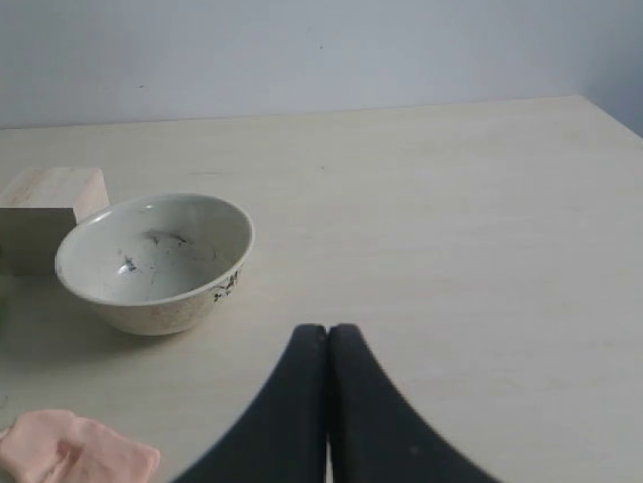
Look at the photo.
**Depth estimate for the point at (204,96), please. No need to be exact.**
The point at (204,96) sits about 65 centimetres away.

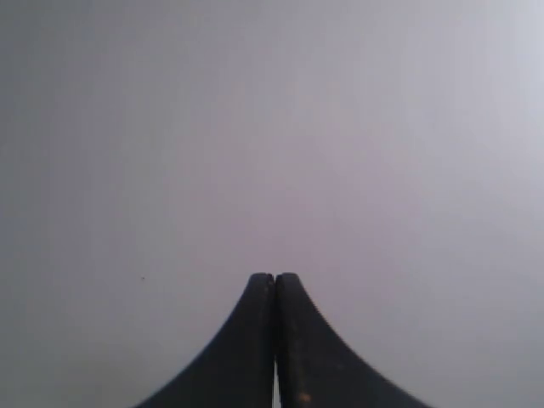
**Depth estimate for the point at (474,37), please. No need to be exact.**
The point at (474,37) sits about 39 centimetres away.

